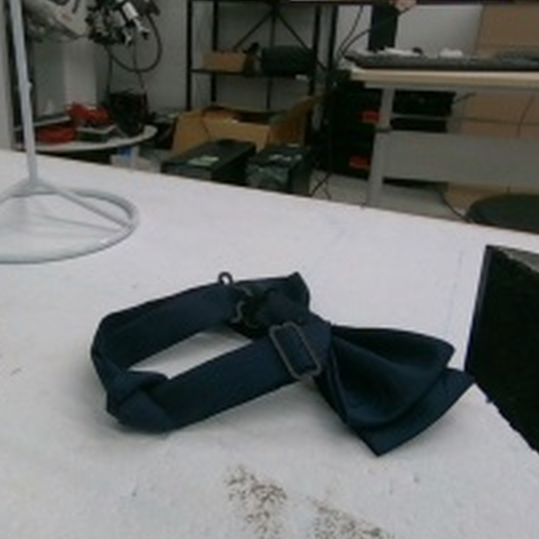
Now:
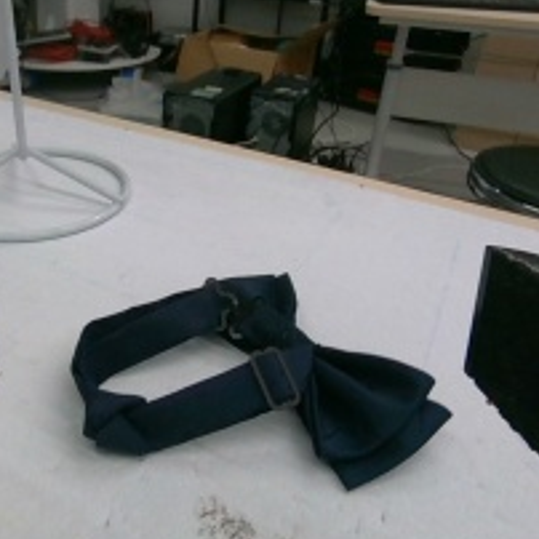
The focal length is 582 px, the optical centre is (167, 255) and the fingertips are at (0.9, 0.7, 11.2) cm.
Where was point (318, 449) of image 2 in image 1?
[344, 417]
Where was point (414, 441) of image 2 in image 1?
[440, 406]
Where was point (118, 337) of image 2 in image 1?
[135, 326]
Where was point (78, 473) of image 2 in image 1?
[102, 450]
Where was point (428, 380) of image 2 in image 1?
[447, 348]
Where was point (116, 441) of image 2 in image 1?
[139, 416]
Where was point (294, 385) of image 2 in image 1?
[315, 356]
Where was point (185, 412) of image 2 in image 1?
[207, 386]
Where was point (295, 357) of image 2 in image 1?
[313, 332]
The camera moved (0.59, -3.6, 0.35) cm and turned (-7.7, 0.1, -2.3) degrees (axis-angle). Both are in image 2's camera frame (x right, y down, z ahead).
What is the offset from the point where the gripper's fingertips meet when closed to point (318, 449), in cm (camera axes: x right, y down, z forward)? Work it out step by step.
Match in image 1: (344, 417)
Lens distortion: small
Without the rotation = (344, 417) rotated by (7.7, -0.1, 2.3) degrees = (333, 342)
Shift in y = 342 - 449 = -107 px
Pixels from centre = 342 - 255 = 87 px
Depth = (focal length * move down - pixels from centre * move ahead) / shift = (582 * (-3.6) - 87 * 0.35) / (-107) = (-2095.2 - 30.45) / (-107) = -2125.65 / (-107) = 19.9 cm
Right of the camera = (x - centre x) * depth / focal length = (318 - 167) * 19.9 / 582 = 5.2 cm
Down from the camera = (y - centre y) * depth / focal length = (449 - 255) * 19.9 / 582 = 6.6 cm
Offset = (right, down, depth) - fingertips = (5.2, 6.6, 19.9) - (0.9, 0.7, 11.2) = (4.3, 5.9, 8.7) cm
Between the fingers? no
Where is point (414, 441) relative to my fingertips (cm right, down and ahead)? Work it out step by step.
Match in image 1: (440, 406)
Lens distortion: small
Without the rotation = (440, 406) rotated by (7.7, -0.1, 2.3) degrees = (427, 335)
Shift in y = 335 - 441 = -106 px
Pixels from centre = 335 - 255 = 80 px
Depth = (focal length * move down - pixels from centre * move ahead) / shift = (582 * (-3.6) - 80 * 0.35) / (-106) = (-2095.2 - 28) / (-106) = -2123.2 / (-106) = 20.0 cm
Right of the camera = (x - centre x) * depth / focal length = (414 - 167) * 20.0 / 582 = 8.5 cm
Down from the camera = (y - centre y) * depth / focal length = (441 - 255) * 20.0 / 582 = 6.4 cm
Offset = (right, down, depth) - fingertips = (8.5, 6.4, 20.0) - (0.9, 0.7, 11.2) = (7.6, 5.7, 8.8) cm
Between the fingers? no
